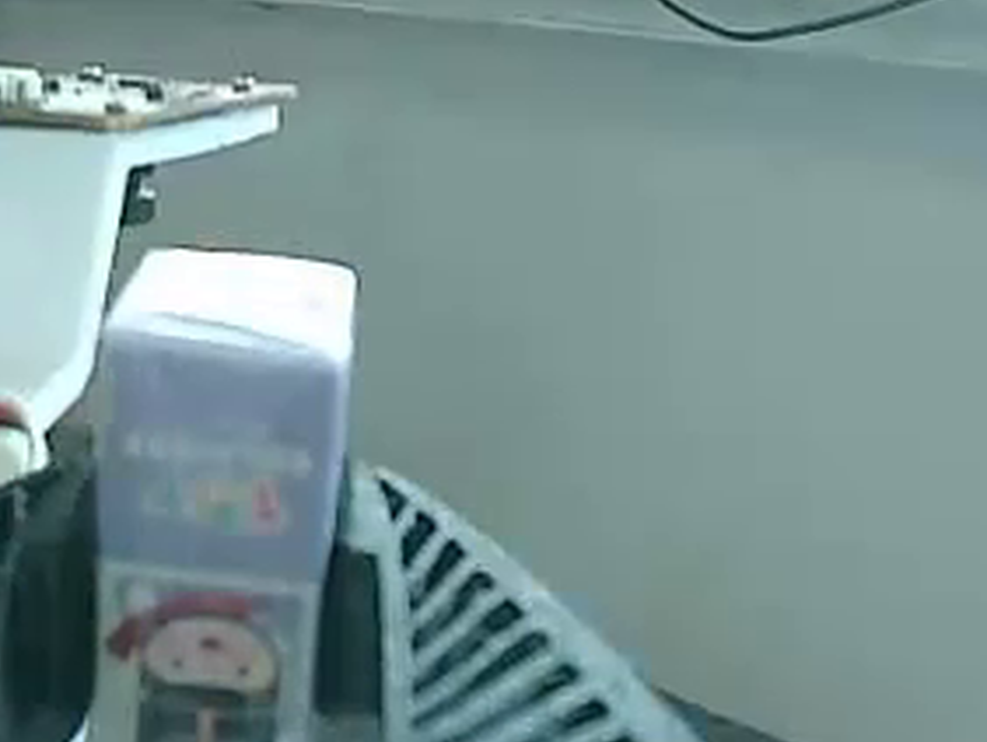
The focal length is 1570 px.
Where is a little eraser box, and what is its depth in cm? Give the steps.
Location: (222, 407)
Endpoints: (99, 641), (315, 654)
Size in pixels = sqrt((315 - 99)^2 + (654 - 641)^2) = 216 px
Physical size ≈ 1.6 cm
Distance from the camera = focal length * physical size / size in pixels = 1570 * 1.6 / 216 = 11.6 cm
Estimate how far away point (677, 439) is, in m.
0.532
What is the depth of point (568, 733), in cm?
9.4
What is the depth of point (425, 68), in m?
0.570
